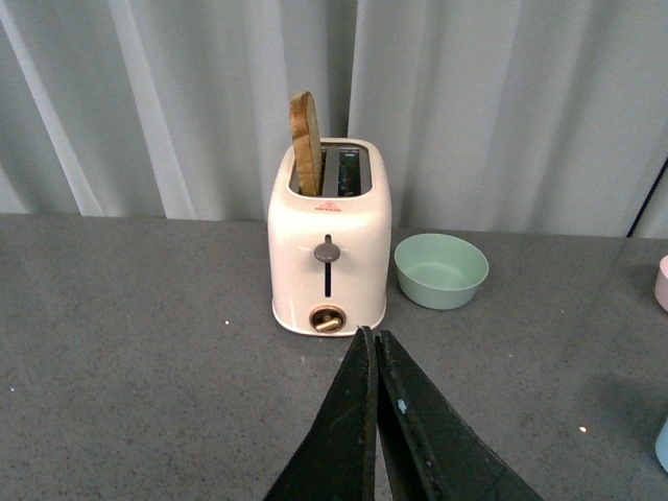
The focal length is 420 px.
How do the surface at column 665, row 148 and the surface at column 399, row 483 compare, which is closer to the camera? the surface at column 399, row 483
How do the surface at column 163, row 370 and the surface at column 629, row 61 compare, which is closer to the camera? the surface at column 163, row 370
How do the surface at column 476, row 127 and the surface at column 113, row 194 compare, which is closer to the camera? the surface at column 476, row 127
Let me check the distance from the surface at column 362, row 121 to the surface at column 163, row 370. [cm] around 40.2cm
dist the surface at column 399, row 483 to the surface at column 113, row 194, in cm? around 73.7cm
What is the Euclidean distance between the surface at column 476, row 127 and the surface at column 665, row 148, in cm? around 27.7cm
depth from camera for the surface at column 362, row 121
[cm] around 57.5cm
